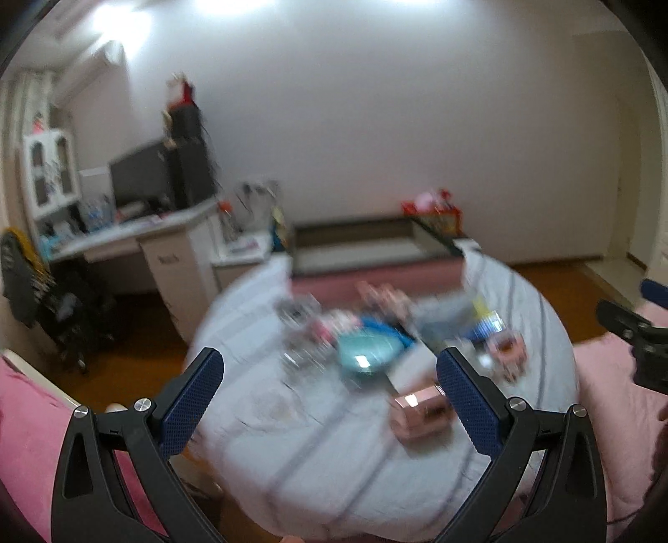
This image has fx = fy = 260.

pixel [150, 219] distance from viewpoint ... 1.16 metres
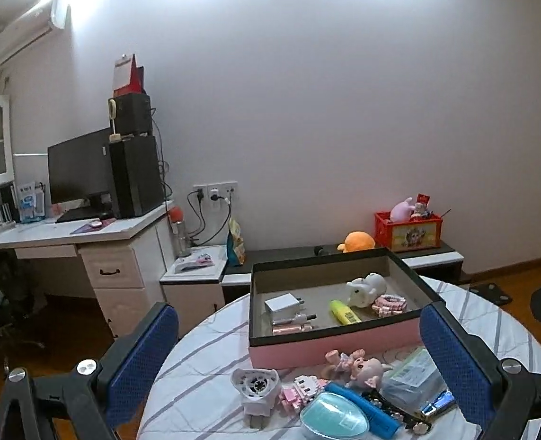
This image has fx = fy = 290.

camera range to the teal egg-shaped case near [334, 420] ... 0.24 metres
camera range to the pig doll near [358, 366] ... 0.31 metres
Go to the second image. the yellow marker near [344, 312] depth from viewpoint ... 0.43 metres
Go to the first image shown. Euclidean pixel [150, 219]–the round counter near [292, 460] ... 1.45 metres
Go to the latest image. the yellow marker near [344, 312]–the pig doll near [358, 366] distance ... 0.13 metres
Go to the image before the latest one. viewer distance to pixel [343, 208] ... 1.54 metres
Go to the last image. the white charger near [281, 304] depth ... 0.47 metres
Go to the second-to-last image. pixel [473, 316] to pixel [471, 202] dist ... 1.55 metres
